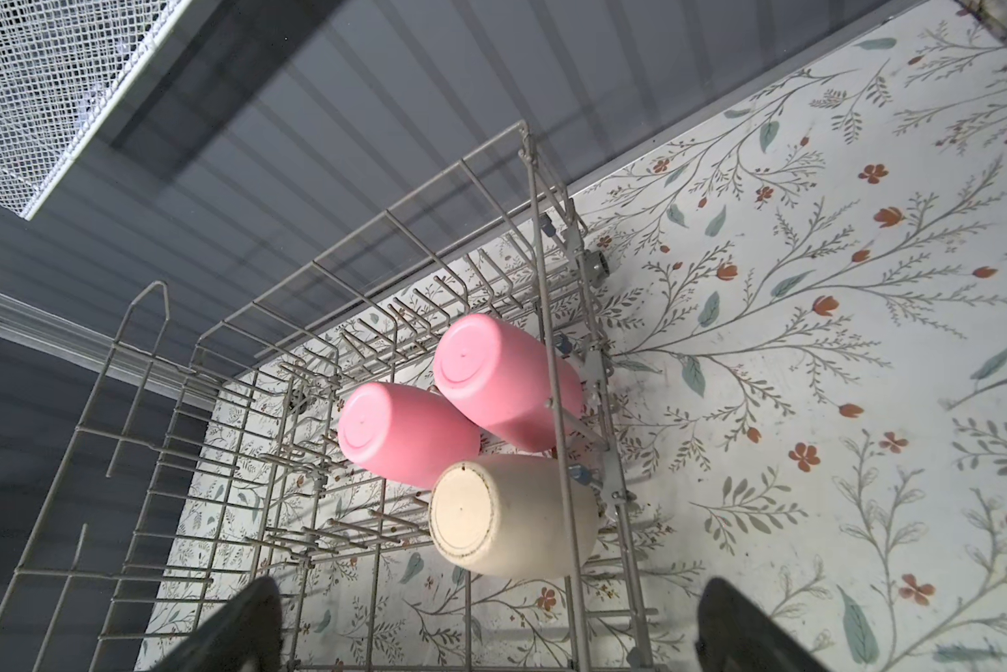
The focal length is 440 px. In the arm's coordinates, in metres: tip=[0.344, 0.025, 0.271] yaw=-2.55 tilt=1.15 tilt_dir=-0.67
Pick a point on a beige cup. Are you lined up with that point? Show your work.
Beige cup: at (497, 516)
Where the gripper would land if it went straight down: (715, 636)
Offset right in the image ≈ -0.067 m
Offset up in the image ≈ 0.049 m
Image right, in the arm's axes = (cos(yaw), sin(yaw)) = (cos(-2.55), sin(-2.55)) = (-0.830, -0.558)
Image up, in the arm's axes = (-sin(yaw), cos(yaw)) = (0.558, -0.830)
Move = offset right × image right + offset up × image up = -0.067 × (-0.830, -0.558) + 0.049 × (0.558, -0.830) = (0.083, -0.003) m
Target = tip + move = (0.344, 0.025) + (0.083, -0.003) = (0.427, 0.022) m
Length of the move = √(0.083² + (-0.003)²) = 0.083 m
Lined up (within 0.02 m)? 0.083 ≥ 0.02, so no
